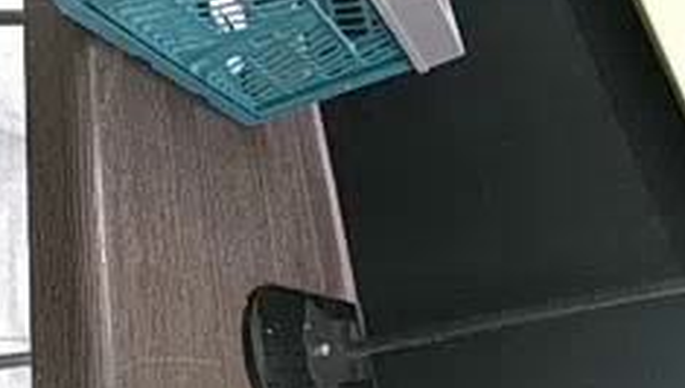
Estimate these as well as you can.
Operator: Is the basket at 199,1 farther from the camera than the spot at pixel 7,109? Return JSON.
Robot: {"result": false}
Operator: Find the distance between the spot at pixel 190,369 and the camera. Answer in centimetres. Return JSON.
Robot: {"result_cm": 28.1}
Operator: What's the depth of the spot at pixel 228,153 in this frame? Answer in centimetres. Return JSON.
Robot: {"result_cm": 37.4}
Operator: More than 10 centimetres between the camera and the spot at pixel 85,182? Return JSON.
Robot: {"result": true}
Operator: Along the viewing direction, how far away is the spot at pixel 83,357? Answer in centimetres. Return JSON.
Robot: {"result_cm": 22.8}
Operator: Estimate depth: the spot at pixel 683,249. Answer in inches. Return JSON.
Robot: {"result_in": 18.1}
